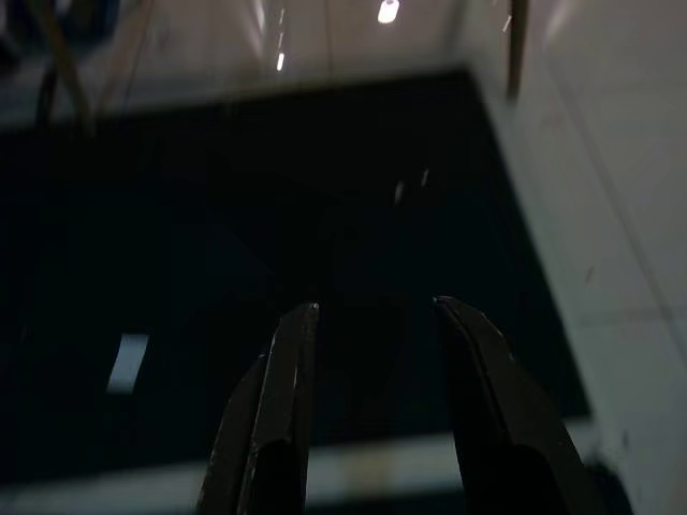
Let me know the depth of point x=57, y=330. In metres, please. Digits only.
0.835
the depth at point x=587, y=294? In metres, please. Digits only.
0.785
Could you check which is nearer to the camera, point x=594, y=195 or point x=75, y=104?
point x=594, y=195
